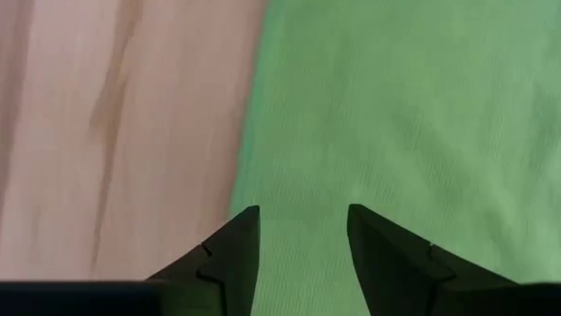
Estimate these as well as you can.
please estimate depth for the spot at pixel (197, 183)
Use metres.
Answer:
0.16 m
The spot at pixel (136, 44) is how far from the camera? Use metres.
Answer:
0.15 m
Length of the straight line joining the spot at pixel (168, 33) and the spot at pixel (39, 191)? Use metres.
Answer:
0.10 m
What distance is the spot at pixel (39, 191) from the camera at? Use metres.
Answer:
0.15 m
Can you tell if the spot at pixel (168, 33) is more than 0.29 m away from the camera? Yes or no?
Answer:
no
